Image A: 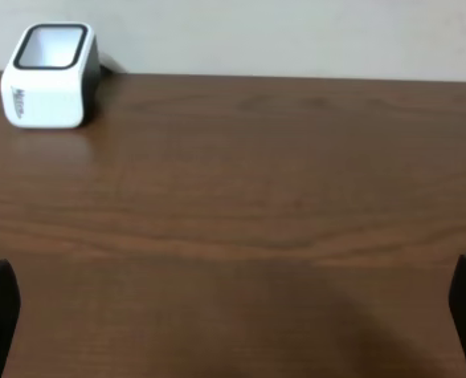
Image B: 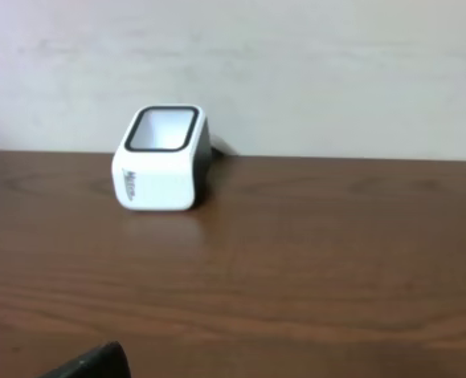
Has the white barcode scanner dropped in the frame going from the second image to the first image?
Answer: no
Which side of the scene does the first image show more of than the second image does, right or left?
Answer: right
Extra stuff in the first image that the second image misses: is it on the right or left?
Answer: right
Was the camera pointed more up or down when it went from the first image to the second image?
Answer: up
